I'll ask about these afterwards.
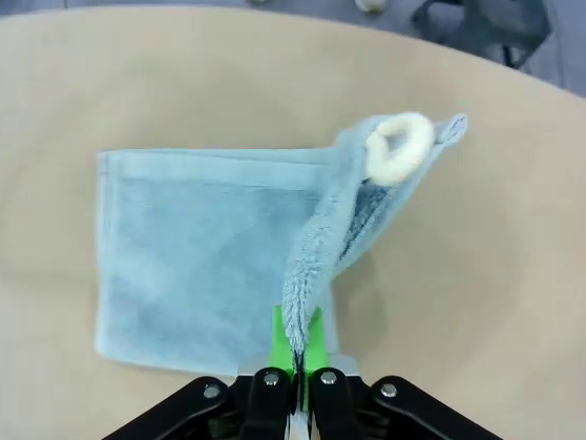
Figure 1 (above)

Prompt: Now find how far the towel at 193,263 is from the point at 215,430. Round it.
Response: Looks like 20 cm.

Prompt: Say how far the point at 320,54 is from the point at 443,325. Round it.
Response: About 25 cm apart.

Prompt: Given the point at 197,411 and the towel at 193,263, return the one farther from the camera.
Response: Farther: the towel at 193,263

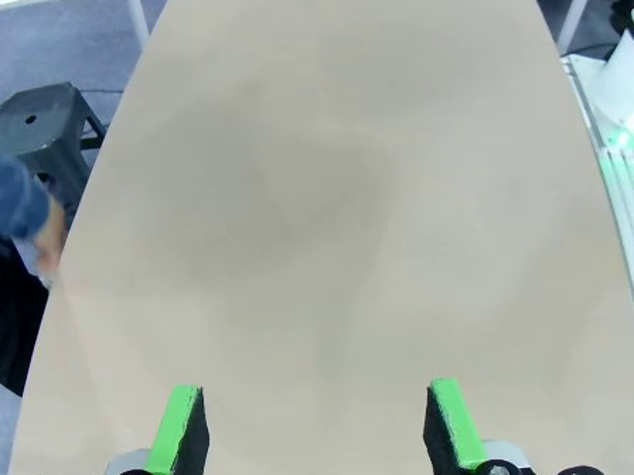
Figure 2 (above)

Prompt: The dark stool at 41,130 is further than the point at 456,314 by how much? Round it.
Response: Around 78 cm deeper.

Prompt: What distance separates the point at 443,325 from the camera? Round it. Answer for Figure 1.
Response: That's 30 cm.

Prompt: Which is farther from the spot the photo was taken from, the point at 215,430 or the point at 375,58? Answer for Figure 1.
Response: The point at 375,58 is further away.

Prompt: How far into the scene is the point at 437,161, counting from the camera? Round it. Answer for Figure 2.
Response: Roughly 56 cm from the viewpoint.

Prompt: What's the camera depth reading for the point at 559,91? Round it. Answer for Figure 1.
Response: Somewhere near 31 cm.

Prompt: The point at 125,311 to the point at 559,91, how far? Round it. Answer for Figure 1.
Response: approx 47 cm

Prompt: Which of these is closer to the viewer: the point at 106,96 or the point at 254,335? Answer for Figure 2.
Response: The point at 254,335 is the nearer one.

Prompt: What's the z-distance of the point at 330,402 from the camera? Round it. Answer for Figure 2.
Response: The camera is 42 cm from the point at 330,402.

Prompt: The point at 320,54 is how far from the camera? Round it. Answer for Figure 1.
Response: Roughly 30 cm.

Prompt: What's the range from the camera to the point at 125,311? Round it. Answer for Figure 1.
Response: The camera is 29 cm from the point at 125,311.

